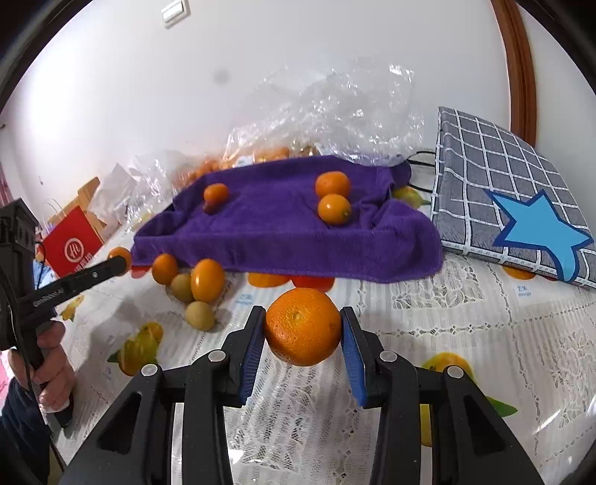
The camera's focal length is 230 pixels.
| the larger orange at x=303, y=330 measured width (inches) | 1.4 |
